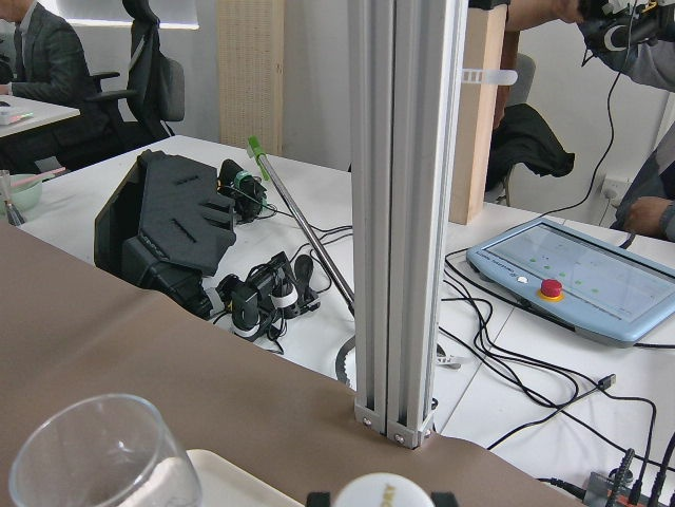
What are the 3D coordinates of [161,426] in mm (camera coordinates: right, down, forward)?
(-81, 80, 223)

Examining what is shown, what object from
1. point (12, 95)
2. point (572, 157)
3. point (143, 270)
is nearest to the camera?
point (143, 270)

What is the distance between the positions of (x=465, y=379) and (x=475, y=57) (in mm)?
536

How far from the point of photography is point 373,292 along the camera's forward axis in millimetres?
379

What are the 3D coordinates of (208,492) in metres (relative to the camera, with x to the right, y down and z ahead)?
(-0.108, 0.200, 0.405)

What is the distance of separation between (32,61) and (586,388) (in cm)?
263.6

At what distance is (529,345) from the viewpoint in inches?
27.14

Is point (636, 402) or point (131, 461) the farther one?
point (636, 402)

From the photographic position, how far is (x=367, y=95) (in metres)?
0.304

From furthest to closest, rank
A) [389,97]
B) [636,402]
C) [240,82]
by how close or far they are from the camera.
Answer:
[240,82] → [636,402] → [389,97]

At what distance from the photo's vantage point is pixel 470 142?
0.898 meters

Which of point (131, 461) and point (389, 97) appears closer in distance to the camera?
point (131, 461)

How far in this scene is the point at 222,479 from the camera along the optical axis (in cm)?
41.3

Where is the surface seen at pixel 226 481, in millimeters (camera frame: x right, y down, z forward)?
(-95, 193, 411)

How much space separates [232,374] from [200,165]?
48.2cm

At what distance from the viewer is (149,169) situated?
2.628 ft

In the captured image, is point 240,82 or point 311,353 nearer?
point 311,353

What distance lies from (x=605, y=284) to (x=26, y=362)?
2.614ft

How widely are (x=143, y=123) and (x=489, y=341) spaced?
7.606 ft

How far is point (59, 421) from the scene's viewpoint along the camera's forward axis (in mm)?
227

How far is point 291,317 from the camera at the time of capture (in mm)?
694

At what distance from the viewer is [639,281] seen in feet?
2.488

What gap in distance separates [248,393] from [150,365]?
0.124 metres
